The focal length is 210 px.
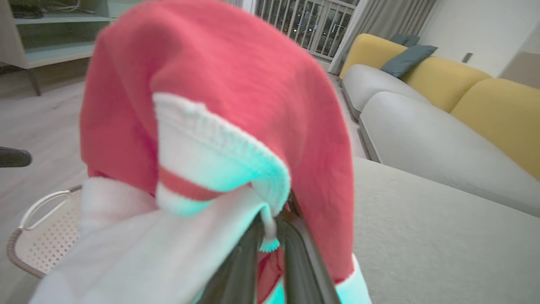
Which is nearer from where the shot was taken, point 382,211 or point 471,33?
point 382,211

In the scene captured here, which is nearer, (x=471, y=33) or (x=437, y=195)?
(x=437, y=195)

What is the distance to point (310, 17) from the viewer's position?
3664mm

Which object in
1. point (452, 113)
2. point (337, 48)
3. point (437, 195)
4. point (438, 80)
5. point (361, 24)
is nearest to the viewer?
point (437, 195)

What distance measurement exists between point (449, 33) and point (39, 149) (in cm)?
369.8

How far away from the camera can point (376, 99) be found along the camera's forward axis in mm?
1491

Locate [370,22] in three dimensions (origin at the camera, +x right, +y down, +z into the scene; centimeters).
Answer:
(159.8, -204.9, 327.7)

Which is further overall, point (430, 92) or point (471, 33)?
point (471, 33)

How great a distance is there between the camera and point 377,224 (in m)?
0.339

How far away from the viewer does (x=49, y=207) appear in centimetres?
58.2

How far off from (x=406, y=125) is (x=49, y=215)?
1.310m

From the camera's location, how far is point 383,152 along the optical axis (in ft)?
3.594

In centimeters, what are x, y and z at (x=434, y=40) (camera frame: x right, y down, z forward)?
(217.0, -145.7, 268.4)

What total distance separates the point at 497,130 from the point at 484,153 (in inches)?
20.71

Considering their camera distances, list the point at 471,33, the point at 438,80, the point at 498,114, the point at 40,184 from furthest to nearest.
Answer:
the point at 471,33
the point at 438,80
the point at 498,114
the point at 40,184

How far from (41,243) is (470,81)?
2.338 metres

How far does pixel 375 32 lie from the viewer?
3.330 meters

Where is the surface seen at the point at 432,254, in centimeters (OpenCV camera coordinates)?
(24.1, 15.3, 30.3)

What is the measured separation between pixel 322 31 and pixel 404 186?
4.033 meters

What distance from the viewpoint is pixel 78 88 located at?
1.168 metres

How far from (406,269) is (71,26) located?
206.2 cm

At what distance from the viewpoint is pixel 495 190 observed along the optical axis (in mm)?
625

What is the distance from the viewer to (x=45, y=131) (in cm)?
83.9
